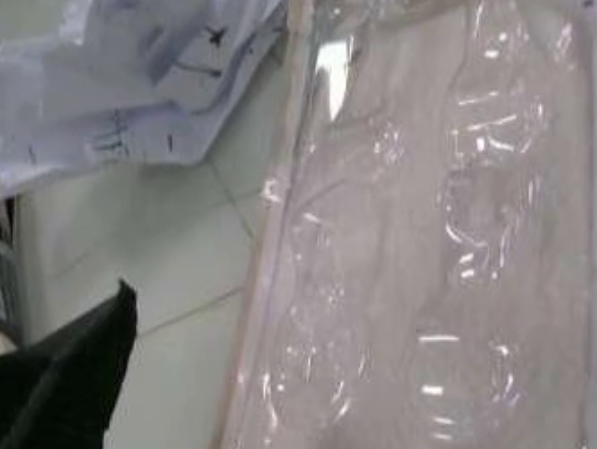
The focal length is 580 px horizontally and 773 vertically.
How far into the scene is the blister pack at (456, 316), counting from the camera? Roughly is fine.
~5 inches.

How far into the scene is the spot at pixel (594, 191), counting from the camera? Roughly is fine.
~5 inches.

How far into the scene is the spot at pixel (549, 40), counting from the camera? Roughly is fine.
~6 inches.

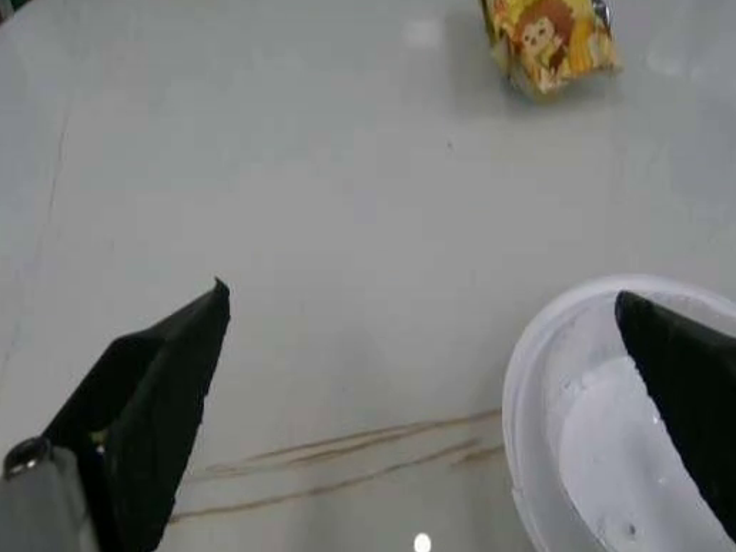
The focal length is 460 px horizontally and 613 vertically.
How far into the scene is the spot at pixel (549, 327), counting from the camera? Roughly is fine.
~7 inches.

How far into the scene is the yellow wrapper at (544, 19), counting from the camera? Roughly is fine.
~9 inches.

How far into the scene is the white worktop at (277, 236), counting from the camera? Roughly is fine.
~8 inches.

